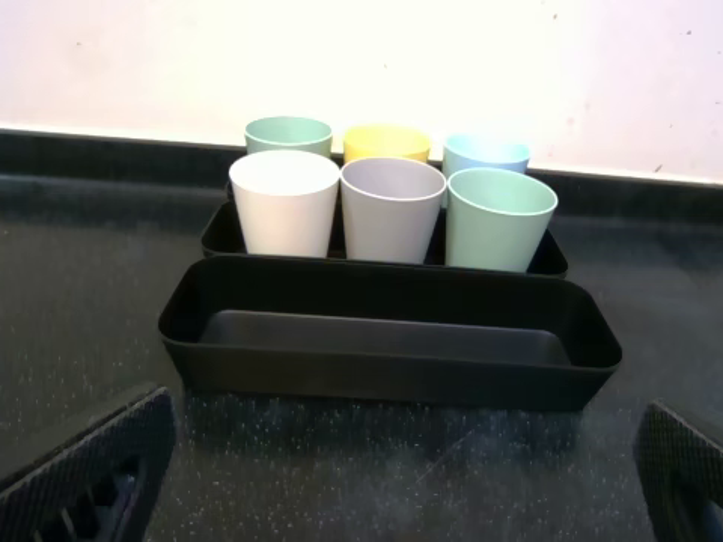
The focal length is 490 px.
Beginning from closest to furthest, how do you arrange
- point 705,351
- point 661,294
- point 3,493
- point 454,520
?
point 3,493 → point 454,520 → point 705,351 → point 661,294

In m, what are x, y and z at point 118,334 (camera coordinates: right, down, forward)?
(-0.156, 0.041, 0.319)

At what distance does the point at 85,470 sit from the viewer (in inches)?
2.83

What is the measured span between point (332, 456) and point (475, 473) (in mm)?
74

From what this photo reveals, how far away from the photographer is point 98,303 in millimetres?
343

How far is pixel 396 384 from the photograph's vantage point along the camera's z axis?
271 millimetres

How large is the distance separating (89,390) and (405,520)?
190 mm

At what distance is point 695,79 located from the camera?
1.412 ft

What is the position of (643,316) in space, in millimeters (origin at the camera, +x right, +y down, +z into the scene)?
(216, 35, 364)

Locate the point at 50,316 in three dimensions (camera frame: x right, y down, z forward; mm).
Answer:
(-206, 30, 329)

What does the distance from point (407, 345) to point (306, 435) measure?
3.79 inches

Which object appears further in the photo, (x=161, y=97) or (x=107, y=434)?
(x=161, y=97)

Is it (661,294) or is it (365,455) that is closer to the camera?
(365,455)

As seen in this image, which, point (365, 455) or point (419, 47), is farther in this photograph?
point (419, 47)

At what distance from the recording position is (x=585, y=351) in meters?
0.304

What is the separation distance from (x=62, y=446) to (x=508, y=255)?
0.969 feet

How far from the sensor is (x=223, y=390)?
28.1 cm

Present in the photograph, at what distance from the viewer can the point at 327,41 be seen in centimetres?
42.5

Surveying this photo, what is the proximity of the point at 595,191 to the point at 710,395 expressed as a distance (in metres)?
0.239

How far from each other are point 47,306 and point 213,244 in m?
0.117

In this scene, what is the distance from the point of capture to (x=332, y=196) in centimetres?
34.0

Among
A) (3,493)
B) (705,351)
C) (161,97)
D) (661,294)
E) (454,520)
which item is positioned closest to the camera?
(3,493)

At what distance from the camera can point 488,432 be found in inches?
10.64
